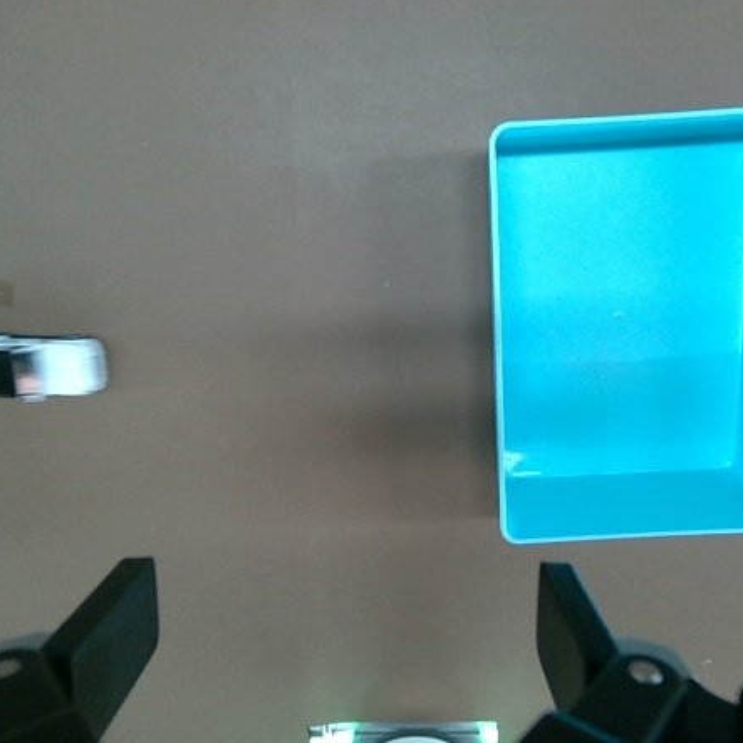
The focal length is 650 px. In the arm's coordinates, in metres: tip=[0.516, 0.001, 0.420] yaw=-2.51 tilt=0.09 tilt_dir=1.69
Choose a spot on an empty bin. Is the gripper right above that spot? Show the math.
Empty bin: pixel (529, 509)
Spot straight below the gripper: (399, 321)
Offset right in the picture ≈ 0.108 m
Offset up in the picture ≈ -0.152 m
Picture right, in the arm's axes = (cos(yaw), sin(yaw)) = (cos(-2.51), sin(-2.51)) = (-0.807, -0.590)
Picture up, in the arm's axes = (-sin(yaw), cos(yaw)) = (0.590, -0.807)
Move = offset right · picture right + offset up · picture up = 0.108 · (-0.807, -0.590) + (-0.152) · (0.590, -0.807) = (-0.177, 0.059) m
Target = tip + move = (0.516, 0.001) + (-0.177, 0.059) = (0.339, 0.060) m
Length of the move = √((-0.177)² + 0.059²) = 0.187 m
Lined up (within 0.02 m)? 0.187 ≥ 0.02, so no
